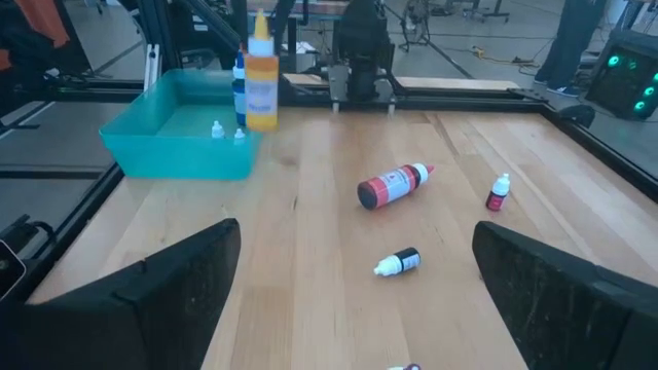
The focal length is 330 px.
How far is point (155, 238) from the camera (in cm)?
35.3
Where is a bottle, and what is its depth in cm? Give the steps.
Pixel: (392, 185)
Endpoints: (392, 172), (401, 196)
Size in the image = √((401 − 392)² + (196 − 172)²) = 26 px
True size ≈ 3.1 cm
Depth = focal length × true size ÷ size in the image = 330 × 3.1 ÷ 26 = 39.3 cm
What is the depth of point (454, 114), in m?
0.653
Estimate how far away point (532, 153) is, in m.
0.540
